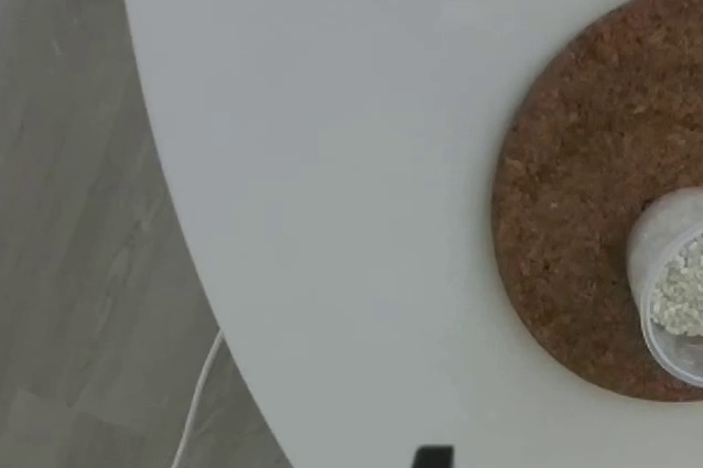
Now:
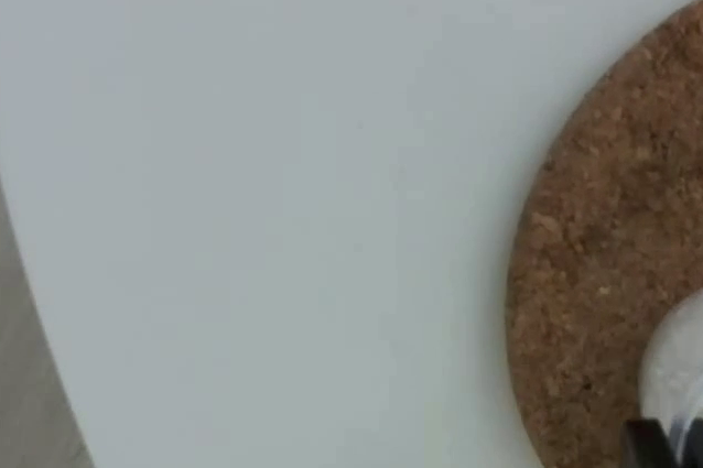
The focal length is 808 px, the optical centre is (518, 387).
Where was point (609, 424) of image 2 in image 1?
[561, 290]
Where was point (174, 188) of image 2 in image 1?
[273, 155]
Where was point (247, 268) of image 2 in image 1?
[322, 204]
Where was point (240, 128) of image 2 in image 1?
[315, 113]
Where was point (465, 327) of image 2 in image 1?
[465, 234]
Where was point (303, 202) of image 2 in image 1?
[357, 158]
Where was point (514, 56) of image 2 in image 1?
[488, 58]
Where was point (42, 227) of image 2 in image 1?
[188, 185]
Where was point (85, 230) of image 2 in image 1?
[216, 185]
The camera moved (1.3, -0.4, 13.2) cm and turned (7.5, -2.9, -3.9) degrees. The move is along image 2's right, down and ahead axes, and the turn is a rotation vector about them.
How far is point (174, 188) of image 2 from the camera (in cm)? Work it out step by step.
In image 1: (273, 155)
Lens distortion: small
Without the rotation = (273, 155) rotated by (-7.5, 2.9, 3.9) degrees = (335, 254)
Disparity in x = 335 - 174 = 161 px
Pixels from centre = 335 - 518 = -183 px
Depth = (focal length × move right - pixels from centre × move ahead) / disparity = (808 × 1.3 - (-183) × 13.2) / 161 = (1050.4 - (-2415.6)) / 161 = 3466 / 161 = 21.5 cm
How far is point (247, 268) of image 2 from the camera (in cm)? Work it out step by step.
In image 1: (322, 204)
Lens distortion: small
Without the rotation = (322, 204) rotated by (-7.5, 2.9, 3.9) degrees = (377, 303)
Disparity in x = 377 - 247 = 130 px
Pixels from centre = 377 - 518 = -141 px
Depth = (focal length × move right - pixels from centre × move ahead) / disparity = (808 × 1.3 - (-141) × 13.2) / 130 = (1050.4 - (-1861.2)) / 130 = 2911.6 / 130 = 22.4 cm
